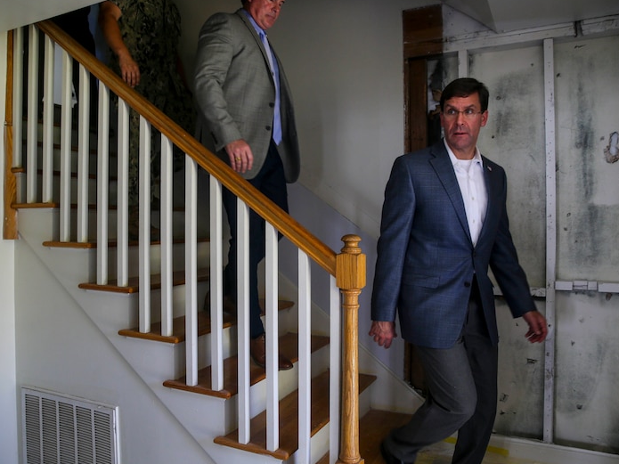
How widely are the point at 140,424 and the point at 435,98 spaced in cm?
210

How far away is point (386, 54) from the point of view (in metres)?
2.46

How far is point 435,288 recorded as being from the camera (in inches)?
64.4

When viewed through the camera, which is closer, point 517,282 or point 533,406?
point 517,282

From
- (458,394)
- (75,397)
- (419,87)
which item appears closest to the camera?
(458,394)

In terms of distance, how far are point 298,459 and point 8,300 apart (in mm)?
1552

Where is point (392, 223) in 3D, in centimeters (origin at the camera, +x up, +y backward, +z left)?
(3, -165, -30)

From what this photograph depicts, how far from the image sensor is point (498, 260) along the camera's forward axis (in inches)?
74.4

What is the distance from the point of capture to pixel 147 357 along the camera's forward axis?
1807mm

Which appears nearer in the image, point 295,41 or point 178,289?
point 178,289

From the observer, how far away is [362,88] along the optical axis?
2.52 meters

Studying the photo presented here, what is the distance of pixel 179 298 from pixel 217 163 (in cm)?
72

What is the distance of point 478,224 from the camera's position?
5.65 ft

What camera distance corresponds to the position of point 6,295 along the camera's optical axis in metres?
2.10

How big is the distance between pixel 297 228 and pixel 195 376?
0.69 metres

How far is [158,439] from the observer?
1831 mm

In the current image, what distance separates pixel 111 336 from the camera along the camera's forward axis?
188cm

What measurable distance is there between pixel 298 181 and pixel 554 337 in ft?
5.13

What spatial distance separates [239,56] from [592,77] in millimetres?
1654

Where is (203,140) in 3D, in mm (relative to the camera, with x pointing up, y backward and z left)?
(406, -1999, 468)

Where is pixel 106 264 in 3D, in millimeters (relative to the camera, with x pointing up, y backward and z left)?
(-134, -1894, 850)

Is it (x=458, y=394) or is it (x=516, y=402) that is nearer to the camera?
(x=458, y=394)

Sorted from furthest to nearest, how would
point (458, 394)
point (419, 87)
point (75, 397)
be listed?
1. point (419, 87)
2. point (75, 397)
3. point (458, 394)
